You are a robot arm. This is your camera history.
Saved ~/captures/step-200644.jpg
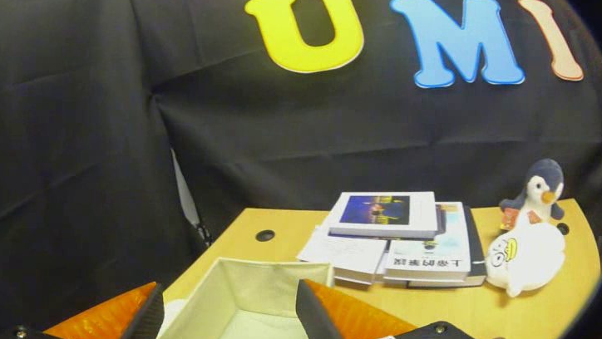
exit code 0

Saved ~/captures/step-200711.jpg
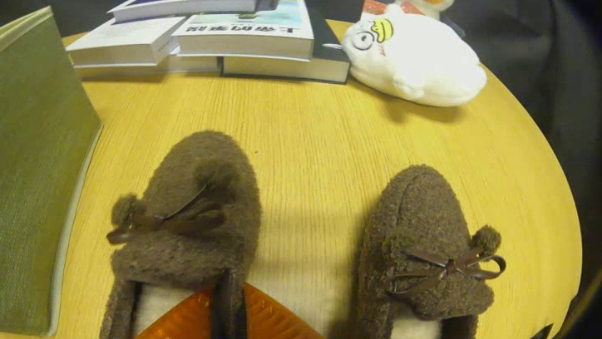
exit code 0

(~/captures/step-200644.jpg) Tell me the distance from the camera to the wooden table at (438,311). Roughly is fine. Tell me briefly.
Maybe 39 centimetres.
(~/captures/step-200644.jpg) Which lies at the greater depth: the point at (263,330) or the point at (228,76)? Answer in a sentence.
It's the point at (228,76).
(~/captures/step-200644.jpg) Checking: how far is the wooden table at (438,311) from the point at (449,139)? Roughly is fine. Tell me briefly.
Somewhere around 52 centimetres.
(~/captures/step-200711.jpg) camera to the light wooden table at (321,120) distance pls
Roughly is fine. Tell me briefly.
29 centimetres or so.
